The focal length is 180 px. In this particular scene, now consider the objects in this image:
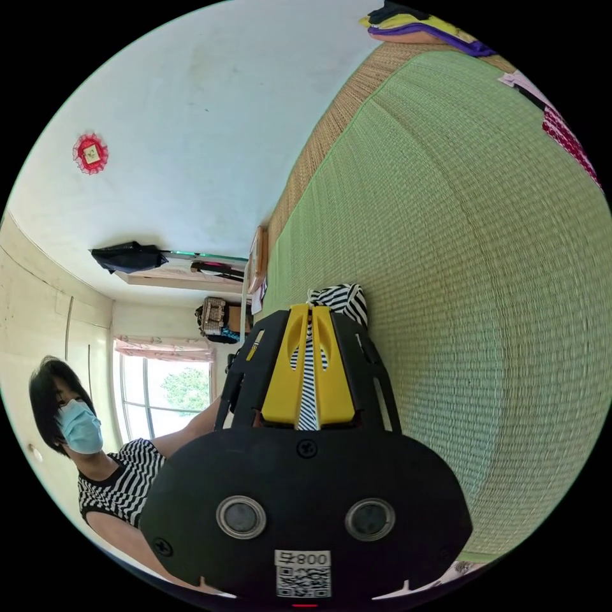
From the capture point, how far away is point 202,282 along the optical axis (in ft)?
6.89

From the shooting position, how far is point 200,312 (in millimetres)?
2512

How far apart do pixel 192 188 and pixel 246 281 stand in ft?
2.46

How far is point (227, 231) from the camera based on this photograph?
1.06m

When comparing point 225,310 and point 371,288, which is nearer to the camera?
point 371,288

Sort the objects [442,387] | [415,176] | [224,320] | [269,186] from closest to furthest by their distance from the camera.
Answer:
[442,387], [415,176], [269,186], [224,320]

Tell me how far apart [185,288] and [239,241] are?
1.40 m

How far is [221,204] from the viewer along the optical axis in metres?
0.83

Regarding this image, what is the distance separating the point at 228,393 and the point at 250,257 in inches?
53.69

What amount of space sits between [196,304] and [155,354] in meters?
1.22

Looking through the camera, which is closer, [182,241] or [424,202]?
[424,202]

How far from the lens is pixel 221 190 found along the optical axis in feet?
2.38

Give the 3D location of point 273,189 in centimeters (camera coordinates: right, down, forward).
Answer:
(-17.4, -60.2, 76.8)

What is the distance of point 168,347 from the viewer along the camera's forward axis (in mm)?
2545

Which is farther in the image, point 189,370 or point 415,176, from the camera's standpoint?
point 189,370

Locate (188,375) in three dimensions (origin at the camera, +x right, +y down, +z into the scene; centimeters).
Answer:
(-228.5, 126.0, 281.5)

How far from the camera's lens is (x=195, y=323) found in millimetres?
2854

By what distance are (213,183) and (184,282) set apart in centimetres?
178.2

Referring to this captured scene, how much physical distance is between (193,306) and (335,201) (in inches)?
128.81

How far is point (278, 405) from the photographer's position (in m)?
0.06

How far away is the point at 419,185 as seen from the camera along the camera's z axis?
16.0cm

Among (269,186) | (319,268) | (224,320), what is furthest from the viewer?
(224,320)

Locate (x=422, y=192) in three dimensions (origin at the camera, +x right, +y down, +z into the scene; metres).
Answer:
(0.135, -0.138, 0.158)
